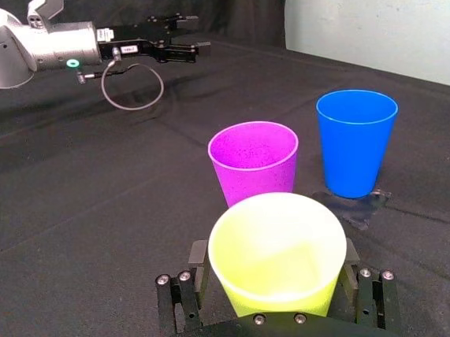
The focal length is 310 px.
The z-distance from the camera to the purple cup at pixel (254, 161) is 26.1 centimeters.
The span of the blue cup at pixel (356, 142) from edge to edge is 5.2 centimeters.
Seen from the camera, the blue cup at pixel (356, 142) lies at a depth of 23.8 centimeters.
Along its longest axis, the blue cup at pixel (356, 142) measures 9.7 centimeters.
